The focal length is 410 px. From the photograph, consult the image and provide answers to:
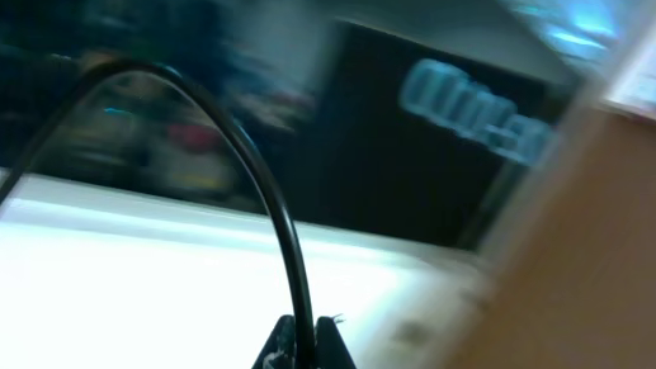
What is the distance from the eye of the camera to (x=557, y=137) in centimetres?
86.3

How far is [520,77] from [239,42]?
519 mm

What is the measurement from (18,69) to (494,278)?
35.68 inches

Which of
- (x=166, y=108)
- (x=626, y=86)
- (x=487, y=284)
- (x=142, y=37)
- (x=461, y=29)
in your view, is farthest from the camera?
(x=487, y=284)

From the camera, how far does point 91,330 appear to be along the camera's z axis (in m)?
0.490

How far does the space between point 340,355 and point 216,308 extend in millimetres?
548

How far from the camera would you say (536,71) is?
754mm

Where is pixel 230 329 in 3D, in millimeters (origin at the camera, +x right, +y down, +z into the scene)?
(-146, 216, 607)

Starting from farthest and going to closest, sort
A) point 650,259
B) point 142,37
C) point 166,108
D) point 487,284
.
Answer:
point 487,284, point 650,259, point 166,108, point 142,37

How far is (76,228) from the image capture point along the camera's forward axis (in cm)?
42.8

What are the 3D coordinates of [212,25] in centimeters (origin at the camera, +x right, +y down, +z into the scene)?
(-12.8, -17.6, 45.5)

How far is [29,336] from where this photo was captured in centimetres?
45.3

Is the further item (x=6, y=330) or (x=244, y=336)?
(x=244, y=336)

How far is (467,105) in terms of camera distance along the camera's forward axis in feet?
2.325

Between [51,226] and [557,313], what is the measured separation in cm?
85.2

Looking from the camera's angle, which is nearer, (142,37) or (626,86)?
(142,37)

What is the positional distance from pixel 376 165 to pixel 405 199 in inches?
4.36

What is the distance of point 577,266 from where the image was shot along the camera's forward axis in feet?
2.586

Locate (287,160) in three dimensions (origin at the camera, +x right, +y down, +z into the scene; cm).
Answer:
(-5.8, -3.4, 58.5)

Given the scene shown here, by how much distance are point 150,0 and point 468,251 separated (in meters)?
0.799

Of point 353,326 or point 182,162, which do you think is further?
point 353,326

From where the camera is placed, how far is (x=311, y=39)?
0.519 meters

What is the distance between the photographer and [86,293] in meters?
0.465
